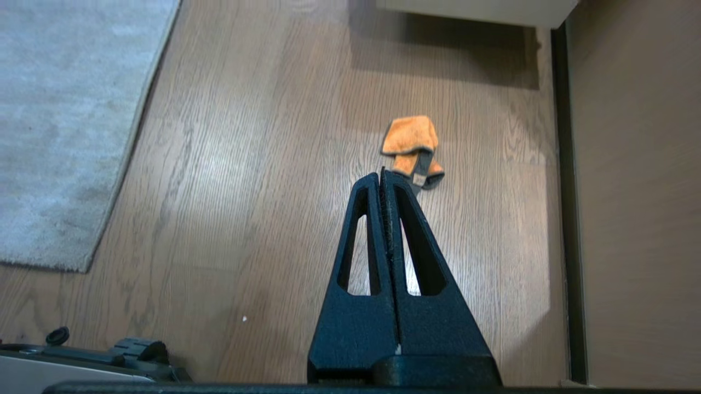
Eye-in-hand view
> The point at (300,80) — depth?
31 in
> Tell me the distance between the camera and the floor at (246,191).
28 in
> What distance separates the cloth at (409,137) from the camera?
29 in
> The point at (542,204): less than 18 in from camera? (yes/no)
no
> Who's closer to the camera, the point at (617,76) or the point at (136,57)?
the point at (617,76)
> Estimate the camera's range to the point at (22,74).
30 in
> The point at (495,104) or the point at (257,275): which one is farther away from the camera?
the point at (495,104)
